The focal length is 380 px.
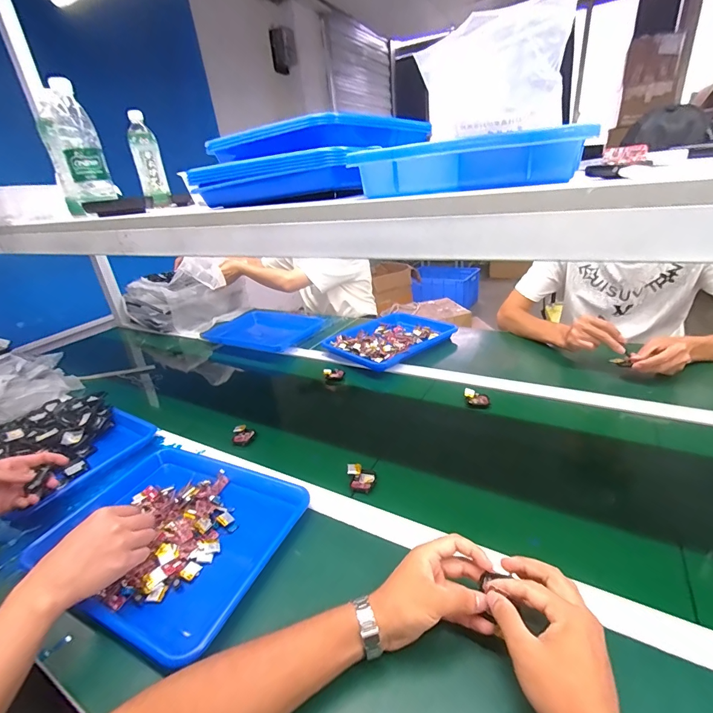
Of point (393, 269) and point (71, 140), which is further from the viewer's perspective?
point (393, 269)

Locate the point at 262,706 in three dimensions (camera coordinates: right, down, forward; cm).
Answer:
(-7.9, 29.3, 31.7)

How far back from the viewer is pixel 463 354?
3.227 feet

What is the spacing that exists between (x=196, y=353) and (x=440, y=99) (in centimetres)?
120.6

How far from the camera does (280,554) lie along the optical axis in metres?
0.490

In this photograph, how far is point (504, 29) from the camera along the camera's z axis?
0.927ft

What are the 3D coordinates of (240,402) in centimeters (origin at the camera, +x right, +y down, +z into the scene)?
(-48.7, 19.4, 159.1)

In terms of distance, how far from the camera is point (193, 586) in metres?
0.463

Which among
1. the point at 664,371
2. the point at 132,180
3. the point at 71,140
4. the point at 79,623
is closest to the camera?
the point at 79,623

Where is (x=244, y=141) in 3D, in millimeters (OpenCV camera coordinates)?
(-153, -295, 518)

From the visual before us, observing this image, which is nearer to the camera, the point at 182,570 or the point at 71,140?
the point at 182,570

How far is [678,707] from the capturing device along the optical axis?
328 millimetres

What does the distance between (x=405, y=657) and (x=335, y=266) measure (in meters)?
1.133

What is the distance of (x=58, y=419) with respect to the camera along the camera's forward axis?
74.8 cm

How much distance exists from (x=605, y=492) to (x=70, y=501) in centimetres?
119.8

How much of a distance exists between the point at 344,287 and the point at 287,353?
42.0cm

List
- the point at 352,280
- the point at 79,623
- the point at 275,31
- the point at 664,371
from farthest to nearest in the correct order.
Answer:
the point at 275,31, the point at 352,280, the point at 664,371, the point at 79,623

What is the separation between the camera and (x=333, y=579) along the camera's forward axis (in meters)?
0.463

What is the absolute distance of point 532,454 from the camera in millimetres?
1043

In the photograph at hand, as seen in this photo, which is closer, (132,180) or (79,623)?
(79,623)

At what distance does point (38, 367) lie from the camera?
925 mm

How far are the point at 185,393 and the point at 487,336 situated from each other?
1051 millimetres

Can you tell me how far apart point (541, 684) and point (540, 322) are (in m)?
0.811
